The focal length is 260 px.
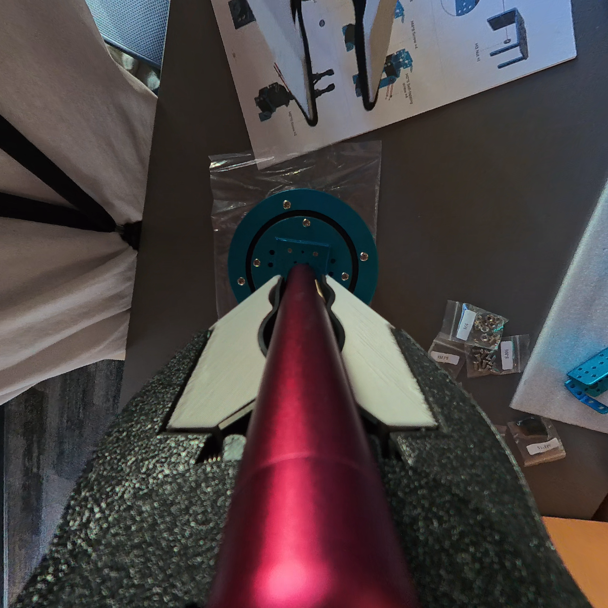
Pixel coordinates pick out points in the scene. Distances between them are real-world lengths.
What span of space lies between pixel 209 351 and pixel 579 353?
34.6 cm

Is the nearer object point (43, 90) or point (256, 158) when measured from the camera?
point (43, 90)

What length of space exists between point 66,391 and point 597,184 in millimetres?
1962

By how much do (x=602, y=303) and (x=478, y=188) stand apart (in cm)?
15.9

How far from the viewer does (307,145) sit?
253 millimetres

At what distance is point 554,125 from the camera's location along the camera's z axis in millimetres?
223

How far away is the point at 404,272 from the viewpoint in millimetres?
263

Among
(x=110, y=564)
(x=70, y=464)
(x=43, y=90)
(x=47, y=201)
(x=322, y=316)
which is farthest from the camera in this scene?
(x=70, y=464)

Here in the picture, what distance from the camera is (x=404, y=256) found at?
0.26 metres

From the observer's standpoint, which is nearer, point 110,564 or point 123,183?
point 110,564

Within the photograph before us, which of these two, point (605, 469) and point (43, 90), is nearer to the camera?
point (43, 90)

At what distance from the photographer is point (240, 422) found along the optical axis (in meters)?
0.07

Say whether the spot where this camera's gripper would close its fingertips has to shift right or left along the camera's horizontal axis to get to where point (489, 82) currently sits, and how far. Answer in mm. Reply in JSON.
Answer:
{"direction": "right", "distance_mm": 163}

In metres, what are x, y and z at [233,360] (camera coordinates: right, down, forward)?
(-0.022, 0.018, 0.081)

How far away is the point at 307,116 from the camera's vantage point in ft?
0.42

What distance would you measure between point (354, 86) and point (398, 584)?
318 mm

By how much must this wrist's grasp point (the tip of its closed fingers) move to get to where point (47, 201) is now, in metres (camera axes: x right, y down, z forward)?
(-0.205, -0.067, 0.053)

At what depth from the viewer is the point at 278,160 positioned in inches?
10.22

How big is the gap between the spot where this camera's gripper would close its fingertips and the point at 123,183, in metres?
0.24

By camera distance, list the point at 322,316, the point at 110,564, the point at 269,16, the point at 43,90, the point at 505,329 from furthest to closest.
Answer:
the point at 505,329, the point at 43,90, the point at 269,16, the point at 322,316, the point at 110,564

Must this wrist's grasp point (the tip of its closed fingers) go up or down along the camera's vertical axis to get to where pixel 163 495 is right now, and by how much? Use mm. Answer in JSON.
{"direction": "down", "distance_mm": 51}

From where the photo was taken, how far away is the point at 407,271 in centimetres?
26.3

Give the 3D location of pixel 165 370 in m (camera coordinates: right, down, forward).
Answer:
(-0.043, 0.020, 0.079)

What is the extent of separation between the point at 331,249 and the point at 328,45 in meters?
0.20

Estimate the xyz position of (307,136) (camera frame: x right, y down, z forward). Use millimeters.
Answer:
(3, -165, 252)

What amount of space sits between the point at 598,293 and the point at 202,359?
0.35 meters

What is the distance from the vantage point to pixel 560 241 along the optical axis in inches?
9.38
